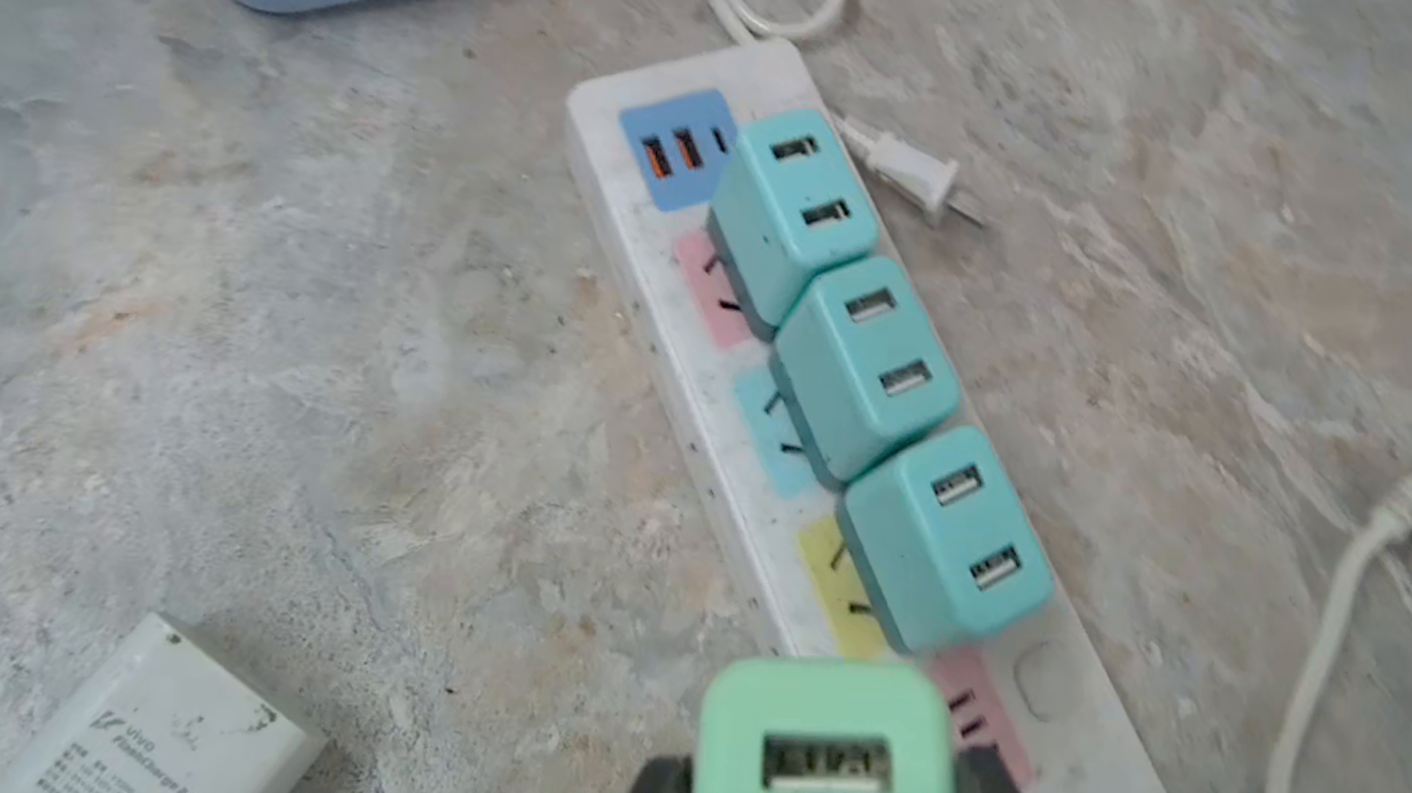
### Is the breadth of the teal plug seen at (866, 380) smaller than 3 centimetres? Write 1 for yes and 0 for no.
0

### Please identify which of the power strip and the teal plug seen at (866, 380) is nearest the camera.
the teal plug

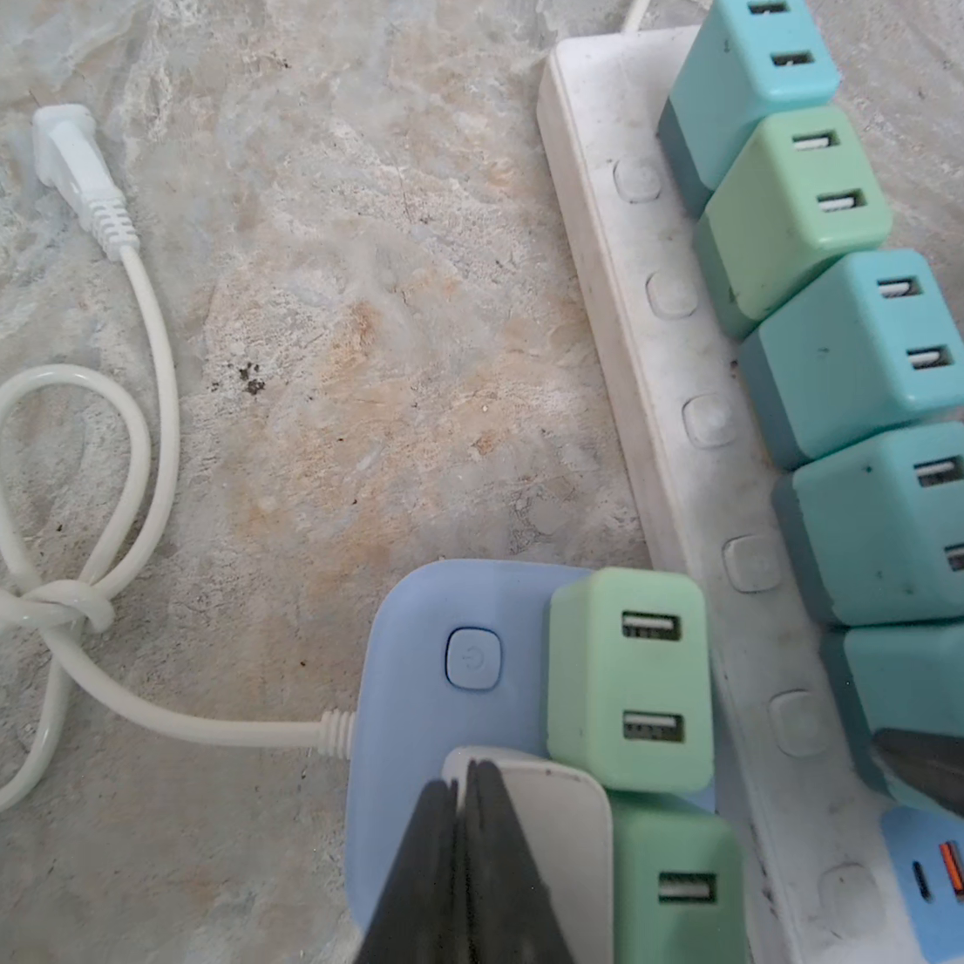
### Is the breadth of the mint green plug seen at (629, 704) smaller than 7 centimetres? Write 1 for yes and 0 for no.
1

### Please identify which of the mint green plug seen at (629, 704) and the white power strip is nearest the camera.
the mint green plug

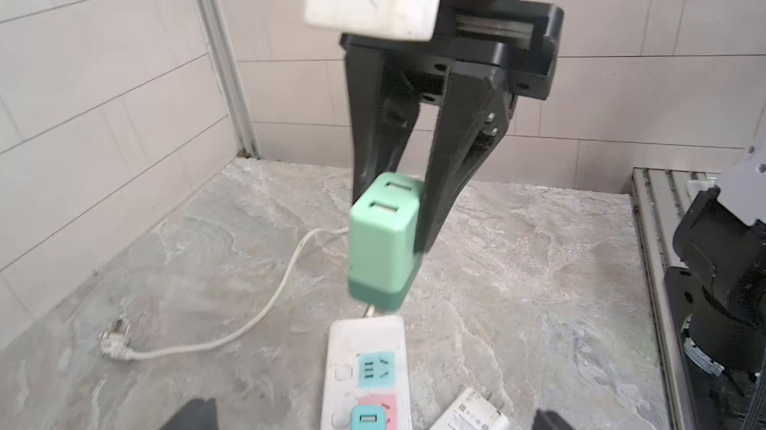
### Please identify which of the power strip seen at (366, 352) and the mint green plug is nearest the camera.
the mint green plug

